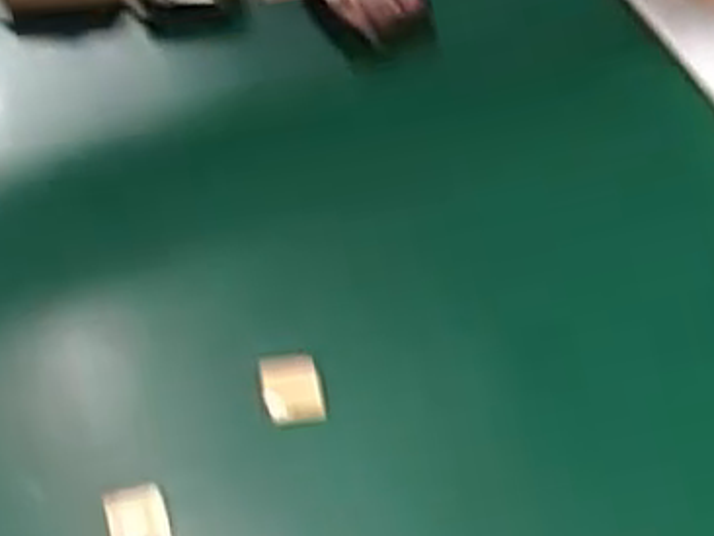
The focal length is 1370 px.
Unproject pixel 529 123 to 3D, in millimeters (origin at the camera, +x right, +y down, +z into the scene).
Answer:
(61, -51, 482)

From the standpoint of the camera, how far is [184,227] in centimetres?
51.8

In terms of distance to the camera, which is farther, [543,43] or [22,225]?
[22,225]

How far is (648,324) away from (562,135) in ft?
0.243

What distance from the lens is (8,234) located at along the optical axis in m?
0.522

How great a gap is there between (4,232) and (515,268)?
19.5 centimetres

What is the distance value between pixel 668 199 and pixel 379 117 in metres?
0.106

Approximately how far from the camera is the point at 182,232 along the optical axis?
518mm

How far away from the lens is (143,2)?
480 mm

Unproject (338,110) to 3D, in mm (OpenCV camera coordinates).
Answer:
(-7, -57, 494)

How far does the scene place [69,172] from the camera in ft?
1.680

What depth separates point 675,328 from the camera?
48.5 cm

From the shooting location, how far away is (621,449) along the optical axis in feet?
1.630

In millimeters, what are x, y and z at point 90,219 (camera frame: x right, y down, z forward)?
(-102, -19, 520)

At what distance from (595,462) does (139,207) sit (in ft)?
0.638

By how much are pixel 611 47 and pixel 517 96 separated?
0.036 m

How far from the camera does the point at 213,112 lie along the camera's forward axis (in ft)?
1.640

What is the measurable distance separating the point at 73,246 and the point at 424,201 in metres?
0.136

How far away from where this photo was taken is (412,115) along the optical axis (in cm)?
49.1
